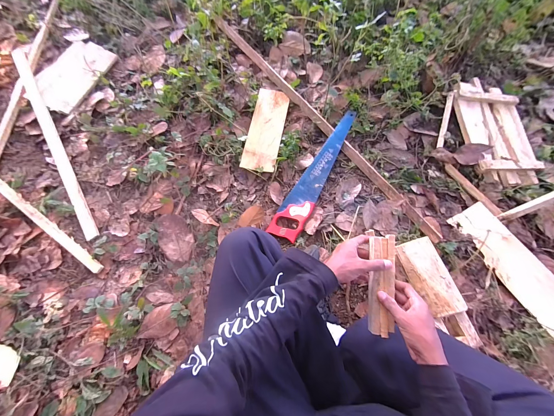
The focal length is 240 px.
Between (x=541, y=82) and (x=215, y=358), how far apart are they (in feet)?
4.18

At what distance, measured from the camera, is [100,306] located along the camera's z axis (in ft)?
1.98

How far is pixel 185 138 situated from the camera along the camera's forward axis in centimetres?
80.0

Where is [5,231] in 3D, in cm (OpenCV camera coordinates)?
(-79.2, 6.9, 68.8)

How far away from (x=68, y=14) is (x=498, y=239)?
5.753 feet

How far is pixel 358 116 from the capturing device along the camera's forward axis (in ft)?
2.56

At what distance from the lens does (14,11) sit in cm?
102.6

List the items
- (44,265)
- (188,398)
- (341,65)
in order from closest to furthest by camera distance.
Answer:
1. (188,398)
2. (44,265)
3. (341,65)

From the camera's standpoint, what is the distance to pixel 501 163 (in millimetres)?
687

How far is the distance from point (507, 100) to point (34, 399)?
60.01 inches

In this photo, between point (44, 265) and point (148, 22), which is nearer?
point (44, 265)

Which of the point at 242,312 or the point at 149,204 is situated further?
the point at 149,204

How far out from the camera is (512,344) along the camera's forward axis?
54.0cm

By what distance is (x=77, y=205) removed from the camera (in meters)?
0.72

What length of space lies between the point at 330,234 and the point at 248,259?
1.008 ft

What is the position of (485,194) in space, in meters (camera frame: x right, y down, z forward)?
(0.596, -0.039, 0.676)

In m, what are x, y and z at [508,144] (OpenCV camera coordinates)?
(0.717, -0.198, 0.731)

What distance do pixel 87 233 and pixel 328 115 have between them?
0.84 metres

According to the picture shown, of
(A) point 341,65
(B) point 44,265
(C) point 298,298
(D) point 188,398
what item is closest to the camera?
(D) point 188,398

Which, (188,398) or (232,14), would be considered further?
(232,14)

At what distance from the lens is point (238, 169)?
76.3 cm

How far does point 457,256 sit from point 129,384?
0.89 meters

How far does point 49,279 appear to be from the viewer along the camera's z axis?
657 millimetres
